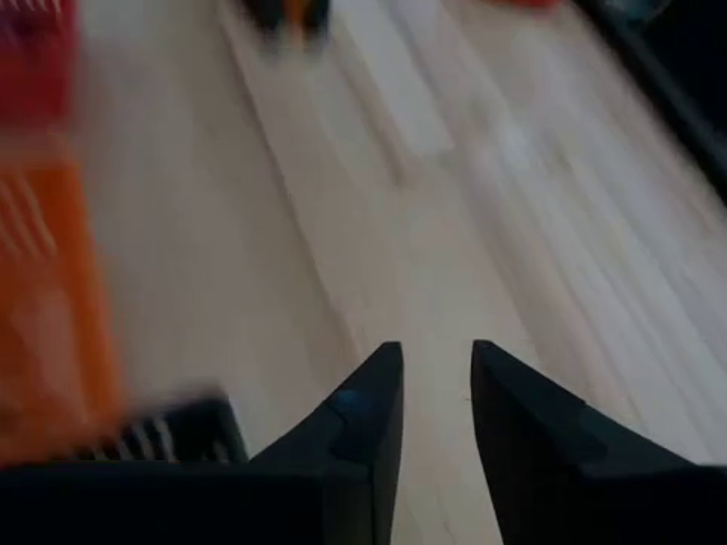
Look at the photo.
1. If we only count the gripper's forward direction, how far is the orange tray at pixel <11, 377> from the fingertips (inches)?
Approx. 2.9 inches.
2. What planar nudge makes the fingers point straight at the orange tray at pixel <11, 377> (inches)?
6.5 inches left and 2.1 inches down.
